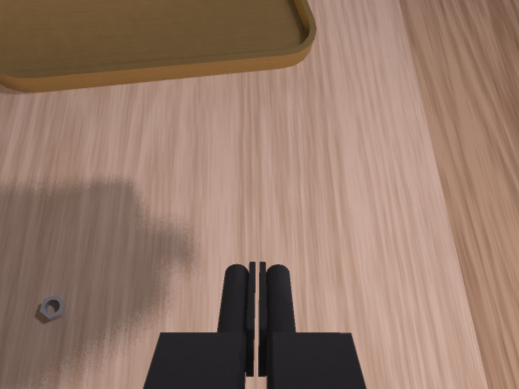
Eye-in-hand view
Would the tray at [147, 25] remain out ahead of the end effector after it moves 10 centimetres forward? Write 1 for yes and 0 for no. 1
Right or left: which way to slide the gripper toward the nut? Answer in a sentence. From the hand's current position, the nut is to the left.
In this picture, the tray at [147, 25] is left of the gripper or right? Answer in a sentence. For alignment with the tray at [147, 25], the direction of travel is left.
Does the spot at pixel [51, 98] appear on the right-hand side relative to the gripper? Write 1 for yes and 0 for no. 0
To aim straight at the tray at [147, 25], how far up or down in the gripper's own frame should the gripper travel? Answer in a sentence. Measured in the wrist cam image, the tray at [147, 25]'s vertical distance from the end effector's aim line is 6.6 centimetres up.
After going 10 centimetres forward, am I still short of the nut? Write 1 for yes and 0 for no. 0
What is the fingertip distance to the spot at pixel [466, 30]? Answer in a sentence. The gap from the gripper tips to the spot at pixel [466, 30] is around 31.6 centimetres.
